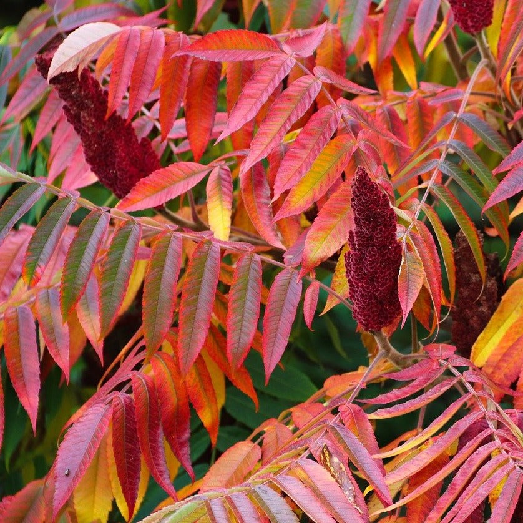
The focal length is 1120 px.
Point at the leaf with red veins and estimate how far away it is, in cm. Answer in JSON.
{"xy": [22, 357], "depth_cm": 97.8}
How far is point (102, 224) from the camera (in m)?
0.958
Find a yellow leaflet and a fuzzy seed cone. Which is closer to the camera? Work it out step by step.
Yellow leaflet: at (219, 202), depth: about 102.5 cm
Fuzzy seed cone: at (372, 256), depth: about 87.8 cm
Depths: 87.8 < 102.5
Closer to the camera: fuzzy seed cone
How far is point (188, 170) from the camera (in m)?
1.014
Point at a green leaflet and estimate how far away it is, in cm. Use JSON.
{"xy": [117, 273], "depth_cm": 94.0}
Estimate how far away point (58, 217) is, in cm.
95.5
